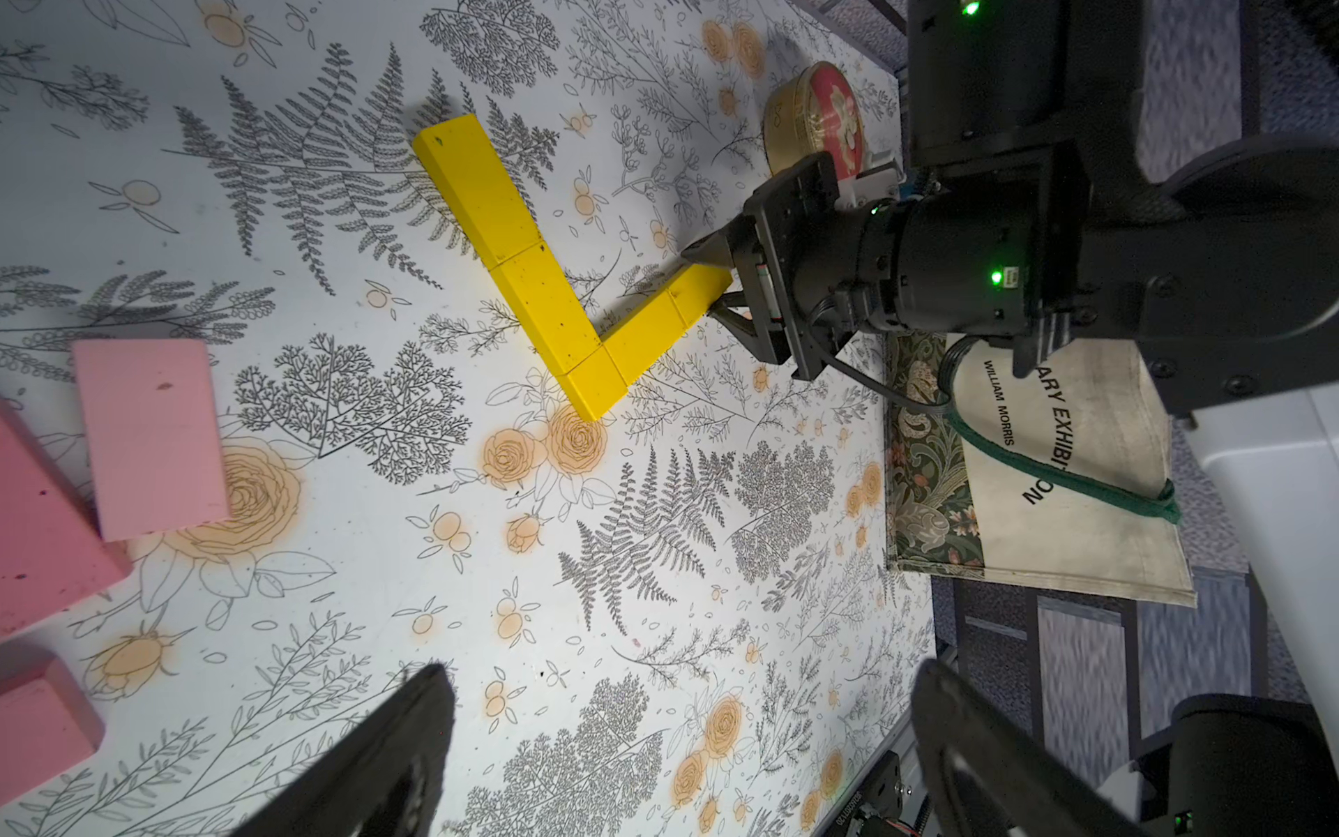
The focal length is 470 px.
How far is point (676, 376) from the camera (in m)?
0.326
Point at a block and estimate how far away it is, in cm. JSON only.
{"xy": [146, 390], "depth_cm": 15.3}
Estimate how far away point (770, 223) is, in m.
0.233
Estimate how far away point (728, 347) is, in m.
0.361
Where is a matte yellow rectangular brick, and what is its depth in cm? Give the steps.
Position in the image: (453, 146)
Endpoints: (448, 205), (505, 171)
Apparent size = √((505 - 448)² + (205 - 171)²) = 66 px
Real size ≈ 3.1 cm
Distance from the camera = focal length × real size / apparent size = 470 × 3.1 / 66 = 22.1 cm
